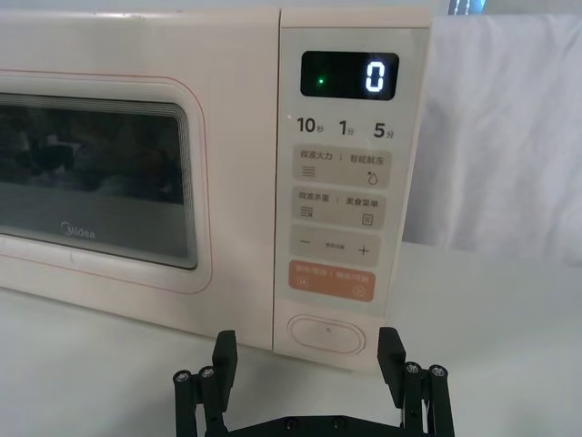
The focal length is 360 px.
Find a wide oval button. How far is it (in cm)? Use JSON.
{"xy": [326, 335], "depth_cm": 26.3}
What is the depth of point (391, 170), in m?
0.21
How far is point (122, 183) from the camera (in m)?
0.27
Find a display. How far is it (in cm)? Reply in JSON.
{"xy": [368, 76], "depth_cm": 19.4}
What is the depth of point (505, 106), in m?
0.49
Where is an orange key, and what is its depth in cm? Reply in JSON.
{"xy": [332, 279], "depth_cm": 24.4}
